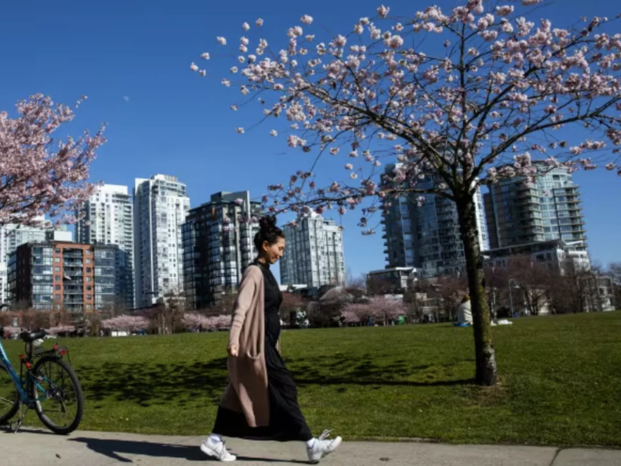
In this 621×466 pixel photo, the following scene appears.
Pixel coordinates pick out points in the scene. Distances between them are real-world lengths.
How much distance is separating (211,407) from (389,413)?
2676 mm

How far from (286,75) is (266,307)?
6.32 metres

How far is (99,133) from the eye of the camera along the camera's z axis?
16868 mm

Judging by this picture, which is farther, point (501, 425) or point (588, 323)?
point (588, 323)

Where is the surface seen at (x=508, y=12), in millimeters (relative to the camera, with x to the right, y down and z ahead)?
(3182, -3549, 9993)

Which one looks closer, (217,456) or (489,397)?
(217,456)

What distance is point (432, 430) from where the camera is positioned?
22.2ft

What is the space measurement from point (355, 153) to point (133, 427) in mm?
6614

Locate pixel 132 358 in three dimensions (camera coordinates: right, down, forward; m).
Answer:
(-4.61, 3.25, 15.58)

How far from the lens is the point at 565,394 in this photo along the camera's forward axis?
7.96 meters

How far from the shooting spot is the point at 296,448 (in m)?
6.23

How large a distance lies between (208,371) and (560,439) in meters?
7.91

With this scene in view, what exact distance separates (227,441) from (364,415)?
1.84 metres

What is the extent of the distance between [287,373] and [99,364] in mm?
10551

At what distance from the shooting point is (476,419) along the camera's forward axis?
7212 mm

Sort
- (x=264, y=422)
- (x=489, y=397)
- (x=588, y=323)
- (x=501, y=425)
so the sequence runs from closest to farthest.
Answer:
(x=264, y=422)
(x=501, y=425)
(x=489, y=397)
(x=588, y=323)

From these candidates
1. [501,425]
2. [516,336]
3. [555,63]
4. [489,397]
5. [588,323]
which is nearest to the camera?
[501,425]

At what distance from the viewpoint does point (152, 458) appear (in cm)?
564

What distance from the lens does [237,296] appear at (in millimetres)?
5531

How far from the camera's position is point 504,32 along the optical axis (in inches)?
396

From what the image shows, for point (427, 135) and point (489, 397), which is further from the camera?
point (427, 135)

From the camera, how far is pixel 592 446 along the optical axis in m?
5.88

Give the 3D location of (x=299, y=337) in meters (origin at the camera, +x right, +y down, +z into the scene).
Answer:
(-0.33, 3.22, 18.80)
